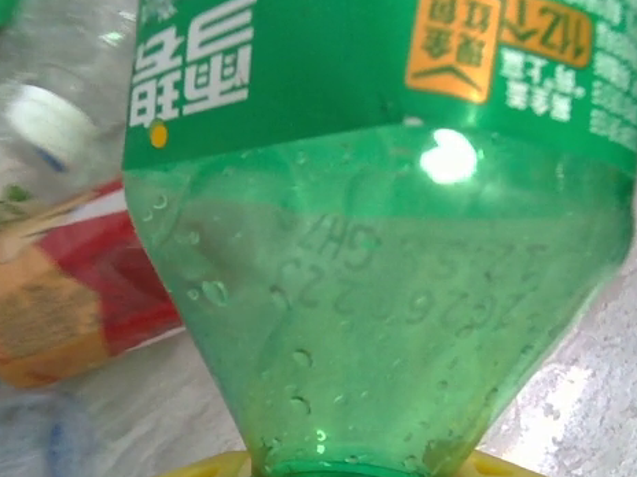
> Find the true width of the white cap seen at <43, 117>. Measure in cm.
2.0 cm
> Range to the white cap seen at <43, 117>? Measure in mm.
197 mm
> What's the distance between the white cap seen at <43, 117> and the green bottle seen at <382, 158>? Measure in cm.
19.3 cm
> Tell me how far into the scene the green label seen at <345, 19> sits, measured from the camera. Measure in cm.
4.7 cm
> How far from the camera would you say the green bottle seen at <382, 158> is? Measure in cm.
4.7 cm
